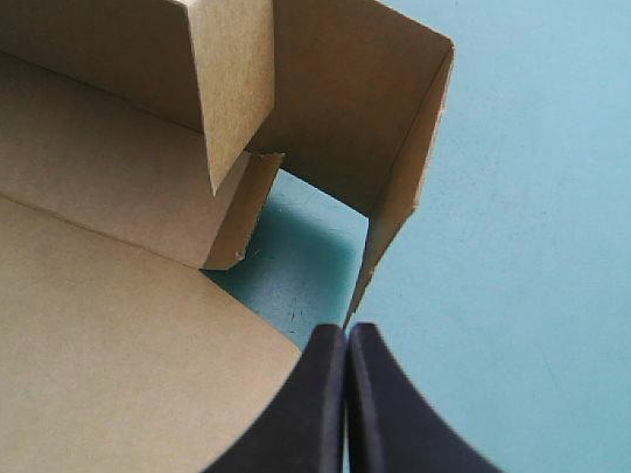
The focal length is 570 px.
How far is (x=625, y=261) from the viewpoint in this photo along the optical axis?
48.9 cm

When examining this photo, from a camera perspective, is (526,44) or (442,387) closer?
(442,387)

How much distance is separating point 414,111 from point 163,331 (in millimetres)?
226

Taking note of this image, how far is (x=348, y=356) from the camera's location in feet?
0.340

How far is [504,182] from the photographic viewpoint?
19.85 inches

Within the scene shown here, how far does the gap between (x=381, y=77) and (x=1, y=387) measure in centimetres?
29.7

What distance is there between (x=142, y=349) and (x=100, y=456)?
6.7 cm

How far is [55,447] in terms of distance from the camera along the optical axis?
0.362 meters

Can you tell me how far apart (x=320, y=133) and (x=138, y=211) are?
6.04 inches

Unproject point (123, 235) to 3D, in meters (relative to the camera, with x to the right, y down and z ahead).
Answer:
(-0.139, -0.001, 0.423)

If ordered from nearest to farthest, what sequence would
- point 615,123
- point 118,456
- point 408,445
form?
point 408,445 → point 118,456 → point 615,123

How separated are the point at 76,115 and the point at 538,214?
378 mm

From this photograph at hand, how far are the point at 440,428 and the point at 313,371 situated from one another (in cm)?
2.4

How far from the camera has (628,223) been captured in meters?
0.506

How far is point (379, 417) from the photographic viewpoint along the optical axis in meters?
0.084

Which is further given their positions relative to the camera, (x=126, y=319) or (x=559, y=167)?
(x=559, y=167)

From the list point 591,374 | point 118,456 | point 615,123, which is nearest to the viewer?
point 118,456

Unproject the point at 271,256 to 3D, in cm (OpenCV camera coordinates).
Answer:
(-3.3, 1.5, 43.8)

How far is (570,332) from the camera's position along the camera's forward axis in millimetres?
452

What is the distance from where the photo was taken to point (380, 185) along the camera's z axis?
37.9cm

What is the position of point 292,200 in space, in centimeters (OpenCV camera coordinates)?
(-1.9, -2.9, 46.1)

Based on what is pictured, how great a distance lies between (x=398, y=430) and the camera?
0.262ft

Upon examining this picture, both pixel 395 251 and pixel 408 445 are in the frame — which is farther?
pixel 395 251
